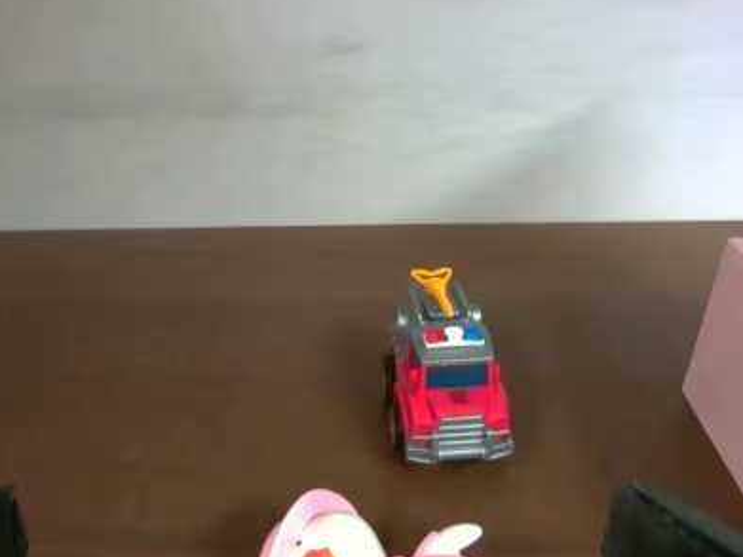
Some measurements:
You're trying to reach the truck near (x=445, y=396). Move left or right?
right
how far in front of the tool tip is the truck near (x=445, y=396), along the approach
0.20 m
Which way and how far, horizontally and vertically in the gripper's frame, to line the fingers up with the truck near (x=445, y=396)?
right 0.07 m; down 0.12 m
